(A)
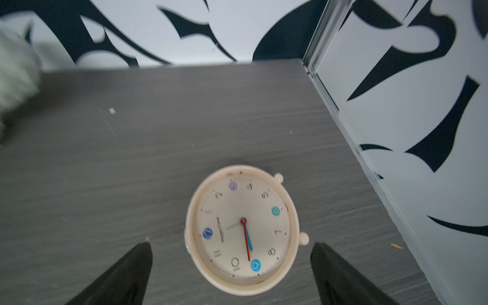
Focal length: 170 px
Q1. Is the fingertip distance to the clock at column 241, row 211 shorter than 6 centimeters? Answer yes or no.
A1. No

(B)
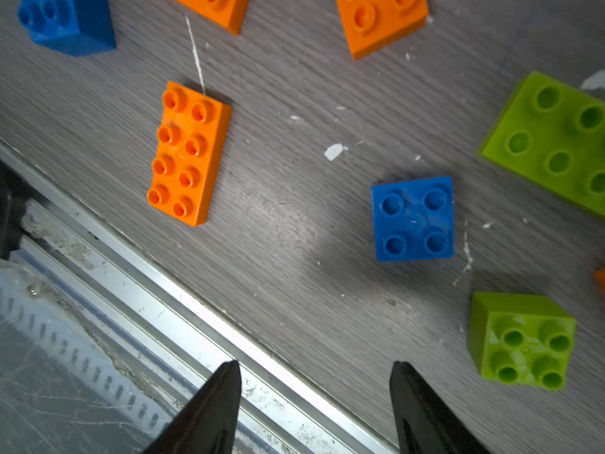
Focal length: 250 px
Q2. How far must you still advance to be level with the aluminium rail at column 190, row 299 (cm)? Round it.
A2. 6 centimeters

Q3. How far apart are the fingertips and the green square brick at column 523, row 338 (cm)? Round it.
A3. 8 centimeters

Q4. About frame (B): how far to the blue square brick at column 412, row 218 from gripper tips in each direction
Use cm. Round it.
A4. Right: 4 centimeters / up: 4 centimeters / forward: 3 centimeters

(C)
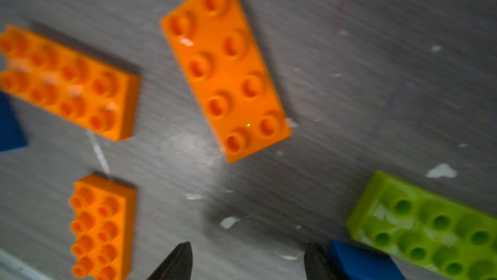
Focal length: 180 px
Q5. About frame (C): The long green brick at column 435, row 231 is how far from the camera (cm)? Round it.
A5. 8 centimeters

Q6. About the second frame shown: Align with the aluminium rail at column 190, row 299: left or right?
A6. Left

